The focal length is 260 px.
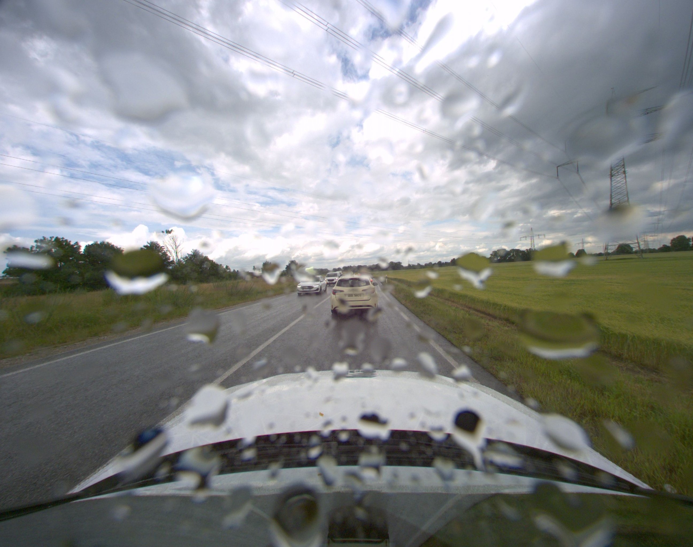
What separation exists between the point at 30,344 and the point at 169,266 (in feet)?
282

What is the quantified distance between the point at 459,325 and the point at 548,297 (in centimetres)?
1005

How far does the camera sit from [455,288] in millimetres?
20381

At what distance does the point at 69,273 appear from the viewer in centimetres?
5002

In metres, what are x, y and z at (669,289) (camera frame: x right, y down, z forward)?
(18.28, 0.99, 14.91)

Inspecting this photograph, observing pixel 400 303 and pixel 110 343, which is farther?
pixel 400 303

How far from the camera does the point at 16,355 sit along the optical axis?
5591 millimetres

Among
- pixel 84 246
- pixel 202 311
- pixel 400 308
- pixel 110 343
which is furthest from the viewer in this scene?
pixel 84 246

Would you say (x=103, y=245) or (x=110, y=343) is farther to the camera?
(x=103, y=245)

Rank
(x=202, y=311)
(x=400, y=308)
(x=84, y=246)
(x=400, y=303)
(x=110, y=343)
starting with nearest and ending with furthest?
(x=110, y=343) → (x=400, y=308) → (x=400, y=303) → (x=202, y=311) → (x=84, y=246)

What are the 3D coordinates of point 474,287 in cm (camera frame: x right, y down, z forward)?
(1022, 130, 2145)

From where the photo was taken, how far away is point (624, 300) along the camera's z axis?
37.3 ft

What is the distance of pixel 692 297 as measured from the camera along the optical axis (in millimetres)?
11715

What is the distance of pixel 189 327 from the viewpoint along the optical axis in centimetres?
777

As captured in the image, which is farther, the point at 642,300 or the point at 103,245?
the point at 103,245

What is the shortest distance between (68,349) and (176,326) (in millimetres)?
2440

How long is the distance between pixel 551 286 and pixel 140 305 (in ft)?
90.8

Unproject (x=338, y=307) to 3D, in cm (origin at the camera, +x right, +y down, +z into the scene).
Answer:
(-47, 122, 911)

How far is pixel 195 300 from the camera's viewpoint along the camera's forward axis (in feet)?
51.7

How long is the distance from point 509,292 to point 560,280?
1387cm

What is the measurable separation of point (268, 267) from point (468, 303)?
68.8 meters

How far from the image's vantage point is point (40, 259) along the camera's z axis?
4923 centimetres

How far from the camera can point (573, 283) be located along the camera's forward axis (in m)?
21.8
